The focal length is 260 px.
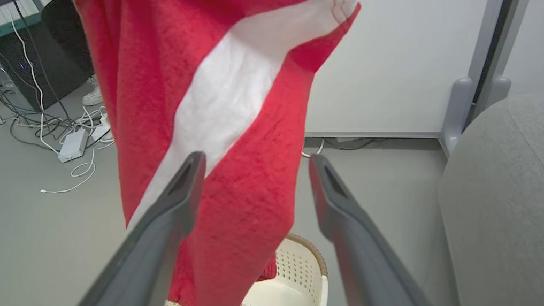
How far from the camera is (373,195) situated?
703 mm

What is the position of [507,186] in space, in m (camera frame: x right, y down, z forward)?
(0.276, 0.039, 0.309)

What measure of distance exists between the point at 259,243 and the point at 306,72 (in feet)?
0.32

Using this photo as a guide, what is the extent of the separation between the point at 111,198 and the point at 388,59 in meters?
0.92

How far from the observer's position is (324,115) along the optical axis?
2.548ft

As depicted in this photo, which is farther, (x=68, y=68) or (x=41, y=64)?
(x=68, y=68)

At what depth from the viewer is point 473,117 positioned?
2.208 ft

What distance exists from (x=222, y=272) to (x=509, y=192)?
34.1 cm

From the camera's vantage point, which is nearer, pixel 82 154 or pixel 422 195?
pixel 422 195

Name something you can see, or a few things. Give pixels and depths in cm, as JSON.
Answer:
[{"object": "cream perforated plastic basket", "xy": [304, 262], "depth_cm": 47.1}]

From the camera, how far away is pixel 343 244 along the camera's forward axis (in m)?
0.07

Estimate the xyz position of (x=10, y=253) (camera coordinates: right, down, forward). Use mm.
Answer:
(-792, 306, 725)

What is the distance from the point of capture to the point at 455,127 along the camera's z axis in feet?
2.31

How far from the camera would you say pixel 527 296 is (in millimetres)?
243

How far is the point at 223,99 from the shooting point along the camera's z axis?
0.12 metres

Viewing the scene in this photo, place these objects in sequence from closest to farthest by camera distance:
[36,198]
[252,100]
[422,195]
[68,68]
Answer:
[252,100]
[422,195]
[36,198]
[68,68]

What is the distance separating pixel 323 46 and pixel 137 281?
0.13 m

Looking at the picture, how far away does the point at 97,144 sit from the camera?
3.665 feet
